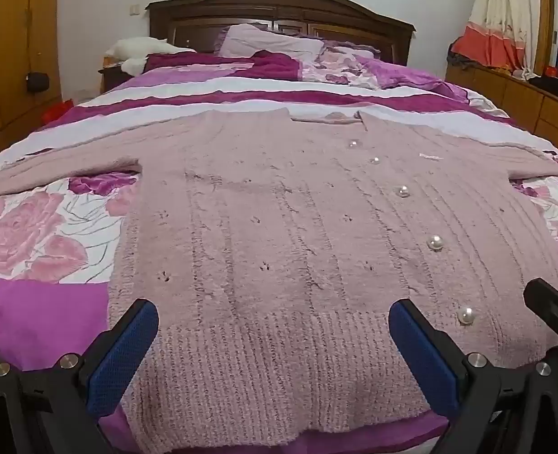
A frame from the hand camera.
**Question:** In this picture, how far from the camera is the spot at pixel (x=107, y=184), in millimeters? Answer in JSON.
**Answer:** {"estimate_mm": 233}

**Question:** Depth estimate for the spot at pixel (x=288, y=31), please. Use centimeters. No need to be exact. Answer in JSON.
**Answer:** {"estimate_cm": 166}

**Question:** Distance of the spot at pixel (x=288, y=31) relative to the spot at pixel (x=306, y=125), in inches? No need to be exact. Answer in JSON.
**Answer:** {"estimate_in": 70}

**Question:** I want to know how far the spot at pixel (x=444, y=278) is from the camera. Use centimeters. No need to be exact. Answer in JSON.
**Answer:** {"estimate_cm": 17}

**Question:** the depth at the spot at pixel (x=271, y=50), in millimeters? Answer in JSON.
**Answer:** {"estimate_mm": 1568}

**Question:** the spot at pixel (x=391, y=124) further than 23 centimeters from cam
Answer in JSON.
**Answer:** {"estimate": true}

